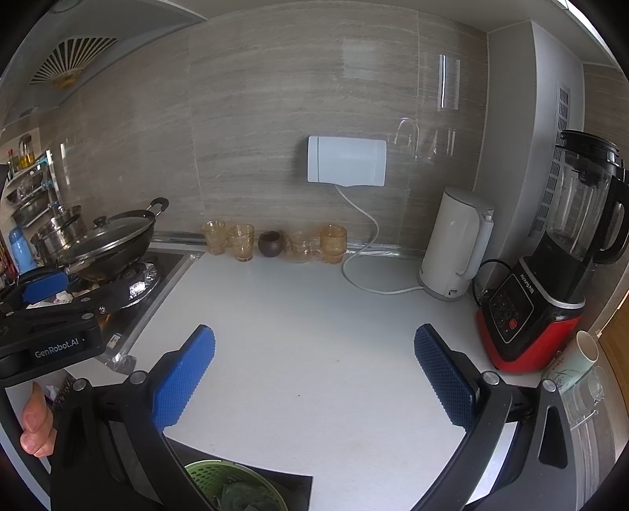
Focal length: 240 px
- What's the depth to the point at <306, 182>? (Unit: centimetres) No need to be exact.
- 62 cm.
- Report the depth value at the point at <112, 297>. (Unit: centimetres) No need to be exact.
- 11 cm.
- If you measured straight from the point at <514, 309> to the point at <256, 129> with a ruler, what would you get? (Unit: centimetres) No need to be exact.
- 72 cm.
